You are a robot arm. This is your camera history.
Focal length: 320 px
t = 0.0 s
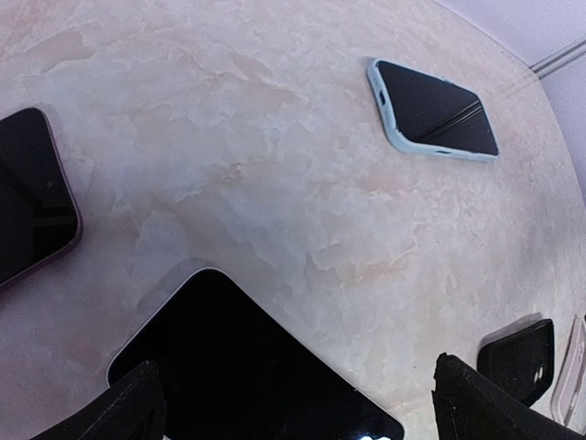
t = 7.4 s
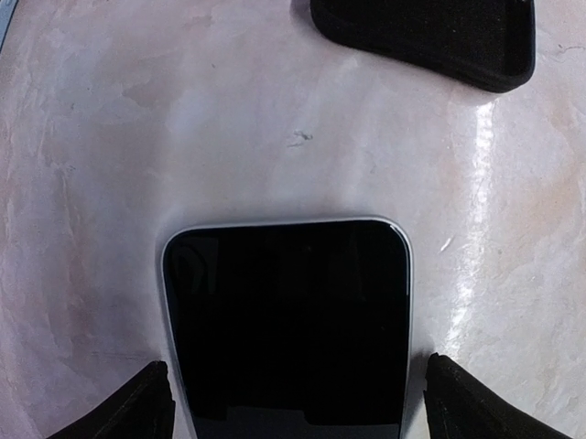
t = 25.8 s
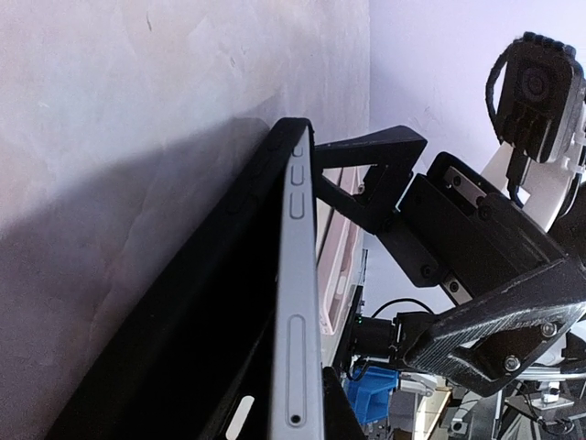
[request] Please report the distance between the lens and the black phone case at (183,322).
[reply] The black phone case at (183,322) appears at a camera distance of 6.0 centimetres.
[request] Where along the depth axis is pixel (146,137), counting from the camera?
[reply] The camera is separated from pixel (146,137) by 6.2 centimetres.
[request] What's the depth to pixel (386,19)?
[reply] Pixel (386,19) appears at a camera distance of 48.9 centimetres.
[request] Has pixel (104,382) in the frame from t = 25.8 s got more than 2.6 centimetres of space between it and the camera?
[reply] Yes.
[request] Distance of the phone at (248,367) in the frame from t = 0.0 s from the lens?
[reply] Judging by eye, the phone at (248,367) in the frame from t = 0.0 s is 13.0 centimetres from the camera.
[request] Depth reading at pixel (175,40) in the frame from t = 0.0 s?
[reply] Seen from the camera, pixel (175,40) in the frame from t = 0.0 s lies at a depth of 15.9 centimetres.
